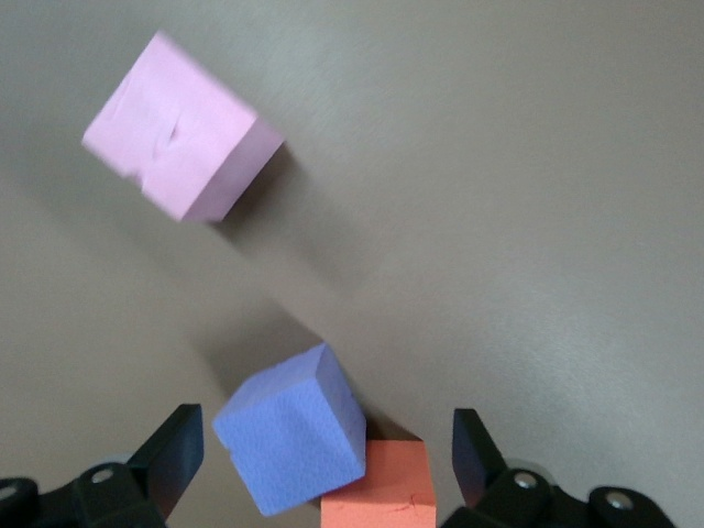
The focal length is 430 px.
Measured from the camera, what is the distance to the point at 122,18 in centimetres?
24.7

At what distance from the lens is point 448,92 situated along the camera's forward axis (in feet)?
0.801

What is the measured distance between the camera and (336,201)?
0.256m

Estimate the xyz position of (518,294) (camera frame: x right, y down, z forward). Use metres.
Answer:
(0.099, 0.015, 0.259)

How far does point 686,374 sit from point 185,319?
315 mm

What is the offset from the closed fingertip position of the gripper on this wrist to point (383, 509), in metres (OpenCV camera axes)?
(0.025, 0.061, 0.052)

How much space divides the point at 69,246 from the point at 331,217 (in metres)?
0.168

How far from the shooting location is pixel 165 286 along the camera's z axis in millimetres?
268

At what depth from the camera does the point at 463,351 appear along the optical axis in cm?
26.6

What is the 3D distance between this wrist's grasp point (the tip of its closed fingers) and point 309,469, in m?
0.067

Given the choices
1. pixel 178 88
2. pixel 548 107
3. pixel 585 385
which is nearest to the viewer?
pixel 178 88

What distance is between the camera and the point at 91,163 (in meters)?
0.259

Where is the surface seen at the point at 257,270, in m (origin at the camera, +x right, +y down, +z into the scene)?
(-0.060, 0.001, 0.264)

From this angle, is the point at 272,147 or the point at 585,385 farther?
the point at 585,385

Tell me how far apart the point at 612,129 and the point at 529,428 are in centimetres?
18.8

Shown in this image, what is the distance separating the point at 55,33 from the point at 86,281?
5.83 inches

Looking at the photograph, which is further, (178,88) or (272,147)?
(272,147)

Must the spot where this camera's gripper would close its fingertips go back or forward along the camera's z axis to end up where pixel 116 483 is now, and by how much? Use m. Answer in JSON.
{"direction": "back", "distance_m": 0.063}

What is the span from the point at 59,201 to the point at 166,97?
4.91 inches

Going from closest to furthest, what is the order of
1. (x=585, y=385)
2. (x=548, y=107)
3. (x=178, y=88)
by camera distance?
1. (x=178, y=88)
2. (x=548, y=107)
3. (x=585, y=385)

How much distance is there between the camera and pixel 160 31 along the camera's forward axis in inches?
9.71

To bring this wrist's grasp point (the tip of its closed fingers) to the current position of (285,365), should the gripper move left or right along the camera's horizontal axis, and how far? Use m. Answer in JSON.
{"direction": "left", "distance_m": 0.032}

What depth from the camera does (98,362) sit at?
0.278m

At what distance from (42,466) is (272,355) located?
18.2 centimetres

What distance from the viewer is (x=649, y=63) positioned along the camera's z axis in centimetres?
23.7

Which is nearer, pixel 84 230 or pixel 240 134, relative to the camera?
pixel 240 134

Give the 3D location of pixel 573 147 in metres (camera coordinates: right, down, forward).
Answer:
(0.126, -0.070, 0.245)
